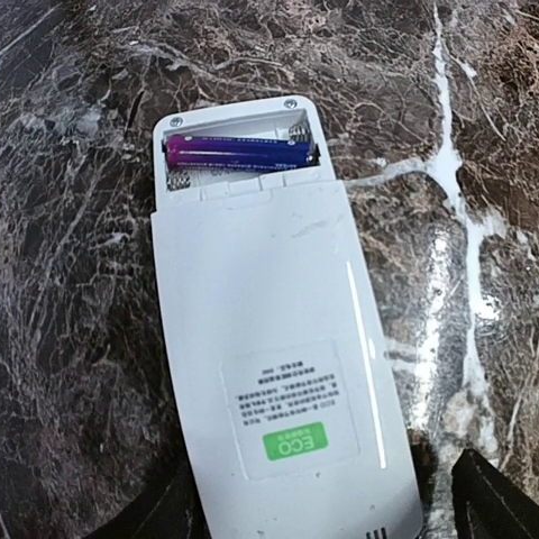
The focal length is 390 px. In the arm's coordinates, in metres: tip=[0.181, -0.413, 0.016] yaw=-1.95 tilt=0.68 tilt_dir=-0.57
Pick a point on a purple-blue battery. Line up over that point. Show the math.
Purple-blue battery: pixel (207, 152)
Spot straight below the gripper: (329, 475)
Gap right in the image ~ -0.035 m
Gap up in the image ~ 0.091 m
Image right, in the arm's axes = (cos(yaw), sin(yaw)) = (cos(-1.95), sin(-1.95)) = (-0.370, -0.929)
Image up, in the arm's axes = (-sin(yaw), cos(yaw)) = (0.929, -0.370)
Move = gap right * image right + gap up * image up = -0.035 * (-0.370, -0.929) + 0.091 * (0.929, -0.370) = (0.097, -0.001) m
New position = tip + move = (0.181, -0.413) + (0.097, -0.001) = (0.278, -0.414) m
Distance to move = sqrt(0.097**2 + (-0.001)**2) = 0.097 m
Lined up before moving (within 0.02 m)? 0.097 >= 0.02, so no
